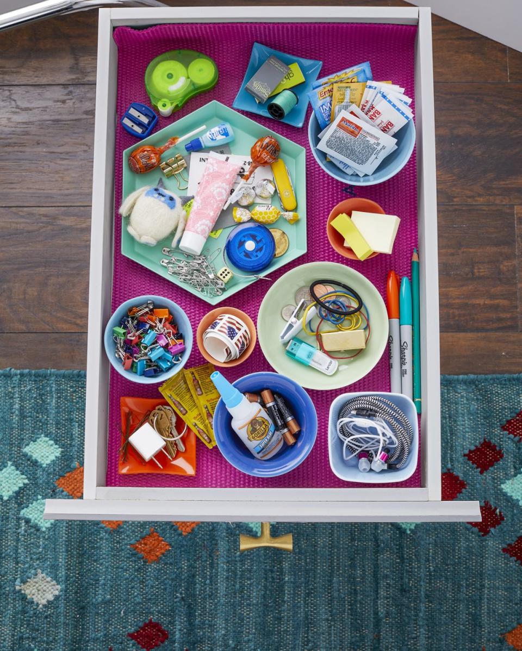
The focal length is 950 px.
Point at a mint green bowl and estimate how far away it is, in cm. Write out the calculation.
Pixel: (278, 323)
Edge pixels: (260, 307), (385, 347)
Span in pixels = sqrt((385 - 260)^2 + (347 - 307)^2) = 131 px
Real span: about 14.4 cm
Distance from the camera = focal length * real span / span in pixels = 950 * 14.4 / 131 = 104.4 cm
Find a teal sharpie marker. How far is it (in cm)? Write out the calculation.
Pixel: (405, 337)
Edge pixels: (404, 277), (408, 397)
Span in pixels = sqrt((408 - 404)^2 + (397 - 277)^2) = 120 px
Real span: about 13.2 cm
Distance from the camera = focal length * real span / span in pixels = 950 * 13.2 / 120 = 104.5 cm
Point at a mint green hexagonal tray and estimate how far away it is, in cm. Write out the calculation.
Pixel: (238, 147)
Edge pixels: (122, 253), (296, 143)
Span in pixels = sqrt((296 - 122)^2 + (253 - 143)^2) = 206 px
Real span: about 23.3 cm
Distance from the camera = focal length * real span / span in pixels = 950 * 23.3 / 206 = 107.5 cm
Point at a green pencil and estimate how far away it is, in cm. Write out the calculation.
Pixel: (416, 328)
Edge pixels: (414, 248), (418, 413)
Span in pixels = sqrt((418 - 414)^2 + (413 - 248)^2) = 165 px
Real span: about 18.3 cm
Distance from the camera = focal length * real span / span in pixels = 950 * 18.3 / 165 = 105.4 cm
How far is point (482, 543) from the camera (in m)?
1.410
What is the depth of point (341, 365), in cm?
104.6
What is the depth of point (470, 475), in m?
1.421
